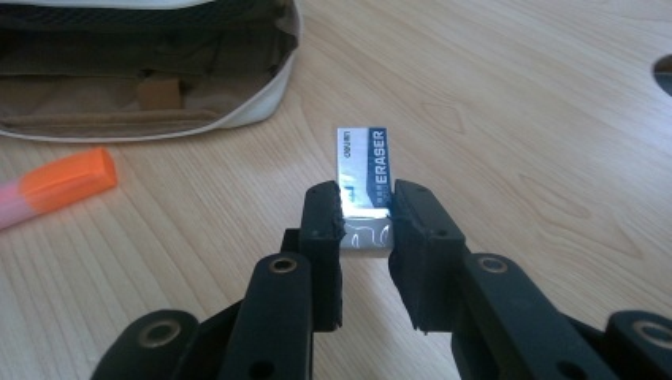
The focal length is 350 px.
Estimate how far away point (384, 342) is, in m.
0.142
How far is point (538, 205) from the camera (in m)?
0.170
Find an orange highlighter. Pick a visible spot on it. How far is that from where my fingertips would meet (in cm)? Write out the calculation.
Where the fingertips would meet: at (362, 216), depth ≈ 11.2 cm
Orange highlighter: at (56, 186), depth ≈ 17.7 cm
Ahead = object depth − fingertip depth = 17.7 − 11.2 = 6.5 cm
Right of the fingertips ≈ -15.3 cm
Down from the fingertips ≈ -1.1 cm
Distance = √(ahead² + right² + down²) = √(6.5² + (-15.3)² + (-1.1)²) = 16.7 cm
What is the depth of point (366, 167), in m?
0.094
